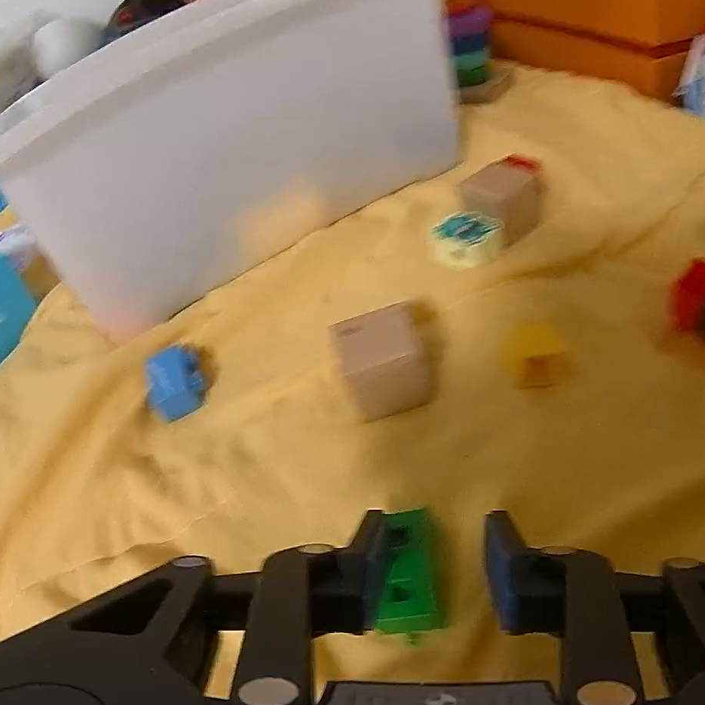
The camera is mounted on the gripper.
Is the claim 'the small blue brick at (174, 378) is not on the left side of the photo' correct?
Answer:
no
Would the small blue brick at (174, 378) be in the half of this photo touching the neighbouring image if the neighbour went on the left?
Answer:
yes
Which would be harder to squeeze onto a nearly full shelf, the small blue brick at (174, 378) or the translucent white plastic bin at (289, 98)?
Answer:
the translucent white plastic bin
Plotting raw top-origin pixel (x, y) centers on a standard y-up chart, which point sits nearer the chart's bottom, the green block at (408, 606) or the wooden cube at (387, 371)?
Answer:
the wooden cube
